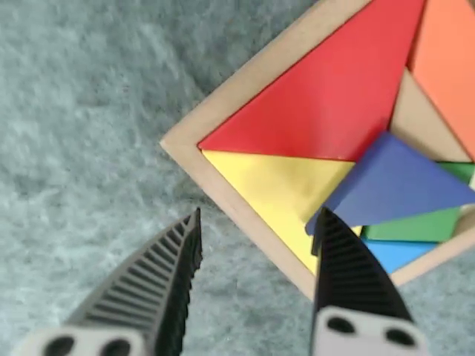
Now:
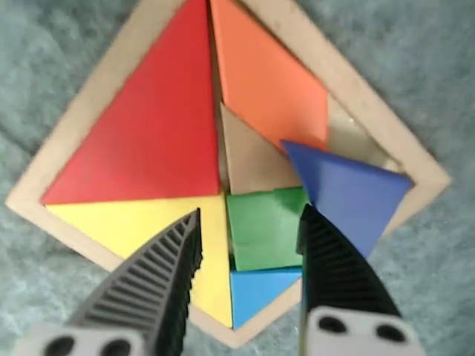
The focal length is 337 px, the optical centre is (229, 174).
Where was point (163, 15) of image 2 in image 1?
out of view
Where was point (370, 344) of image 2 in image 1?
on the gripper
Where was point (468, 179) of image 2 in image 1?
out of view
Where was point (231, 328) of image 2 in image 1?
hidden
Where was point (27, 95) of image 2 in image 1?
[219, 31]
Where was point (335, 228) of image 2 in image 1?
on the gripper
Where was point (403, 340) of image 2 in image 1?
on the gripper
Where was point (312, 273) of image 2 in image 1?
on the gripper
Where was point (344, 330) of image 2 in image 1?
on the gripper
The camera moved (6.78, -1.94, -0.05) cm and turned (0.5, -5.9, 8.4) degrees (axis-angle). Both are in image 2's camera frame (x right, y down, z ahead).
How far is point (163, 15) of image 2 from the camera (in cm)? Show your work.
Same point in image 1: out of view, so can't triangulate
Estimated depth: about 9.1 cm
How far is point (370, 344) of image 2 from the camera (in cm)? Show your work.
Same point in image 1: it moves with the camera, so can't triangulate
Estimated depth: about 6.7 cm
